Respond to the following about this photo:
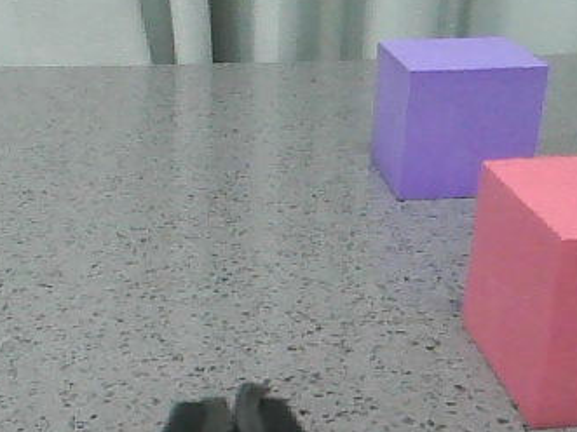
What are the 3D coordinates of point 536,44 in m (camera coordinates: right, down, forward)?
(0.185, -0.128, 0.668)

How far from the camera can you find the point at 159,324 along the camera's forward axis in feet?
0.949

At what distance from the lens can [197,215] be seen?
0.377 m

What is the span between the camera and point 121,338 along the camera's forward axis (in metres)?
0.280

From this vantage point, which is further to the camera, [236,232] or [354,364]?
[236,232]

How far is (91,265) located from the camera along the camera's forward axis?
0.329m

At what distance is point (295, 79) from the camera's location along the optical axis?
23.35 inches

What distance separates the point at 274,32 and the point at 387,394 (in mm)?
432

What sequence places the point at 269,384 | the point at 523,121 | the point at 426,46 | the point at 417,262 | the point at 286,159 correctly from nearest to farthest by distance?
the point at 269,384 → the point at 417,262 → the point at 523,121 → the point at 426,46 → the point at 286,159

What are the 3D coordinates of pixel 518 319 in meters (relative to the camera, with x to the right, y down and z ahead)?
(0.066, 0.030, 0.249)

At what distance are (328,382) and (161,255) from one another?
10.7 centimetres

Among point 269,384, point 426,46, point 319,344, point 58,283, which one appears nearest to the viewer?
point 269,384

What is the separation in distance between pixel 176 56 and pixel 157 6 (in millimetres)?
39

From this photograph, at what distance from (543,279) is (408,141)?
0.159 m

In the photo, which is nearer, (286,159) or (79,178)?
(79,178)

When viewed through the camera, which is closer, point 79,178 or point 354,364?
point 354,364

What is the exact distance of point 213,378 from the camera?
261 millimetres

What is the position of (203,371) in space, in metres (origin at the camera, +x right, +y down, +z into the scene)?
(-0.027, 0.049, 0.264)

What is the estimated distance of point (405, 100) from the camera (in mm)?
381

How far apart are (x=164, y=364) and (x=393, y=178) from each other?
0.573 ft

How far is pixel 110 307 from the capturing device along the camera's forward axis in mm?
300

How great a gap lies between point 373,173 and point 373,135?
2.5cm

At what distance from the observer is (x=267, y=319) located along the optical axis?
0.295m
